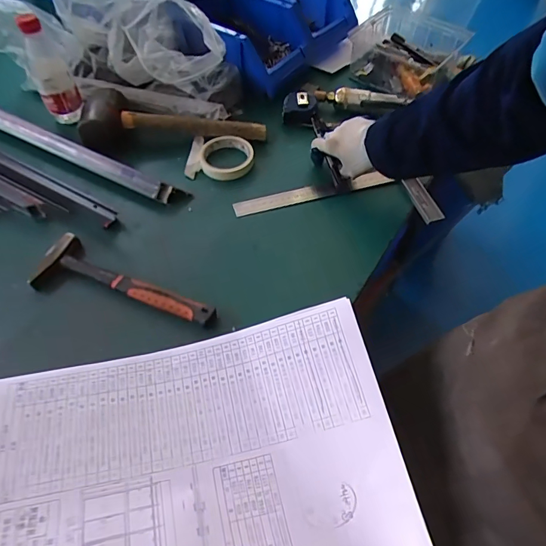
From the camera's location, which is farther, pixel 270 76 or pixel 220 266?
pixel 270 76

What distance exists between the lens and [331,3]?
3.052ft

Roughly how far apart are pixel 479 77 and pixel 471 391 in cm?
35.7

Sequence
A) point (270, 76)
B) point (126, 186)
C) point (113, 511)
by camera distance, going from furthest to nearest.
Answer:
point (270, 76) > point (126, 186) > point (113, 511)

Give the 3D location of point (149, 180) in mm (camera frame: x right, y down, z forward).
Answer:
(-190, -142, 649)

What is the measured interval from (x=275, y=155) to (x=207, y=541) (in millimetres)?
598

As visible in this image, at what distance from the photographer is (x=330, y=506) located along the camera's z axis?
0.953ft

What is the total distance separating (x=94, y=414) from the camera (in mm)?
308

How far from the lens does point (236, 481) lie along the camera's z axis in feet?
0.971

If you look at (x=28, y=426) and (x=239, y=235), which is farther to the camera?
(x=239, y=235)

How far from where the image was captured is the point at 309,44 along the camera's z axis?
2.879ft

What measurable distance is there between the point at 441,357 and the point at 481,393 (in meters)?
0.126

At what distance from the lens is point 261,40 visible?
79.9 centimetres

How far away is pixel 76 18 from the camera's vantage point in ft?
2.311

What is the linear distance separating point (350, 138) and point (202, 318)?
0.345 metres

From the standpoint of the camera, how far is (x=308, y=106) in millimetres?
770

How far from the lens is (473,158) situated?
0.522 meters

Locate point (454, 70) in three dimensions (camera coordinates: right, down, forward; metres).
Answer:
(0.370, -0.412, 0.860)

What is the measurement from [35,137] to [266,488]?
25.93 inches

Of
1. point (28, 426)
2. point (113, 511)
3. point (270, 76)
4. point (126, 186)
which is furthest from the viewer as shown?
point (270, 76)

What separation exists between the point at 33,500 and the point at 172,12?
70.6cm

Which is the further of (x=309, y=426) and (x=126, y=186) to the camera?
(x=126, y=186)

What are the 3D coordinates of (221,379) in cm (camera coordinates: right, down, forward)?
(-4.1, 8.4, 33.3)
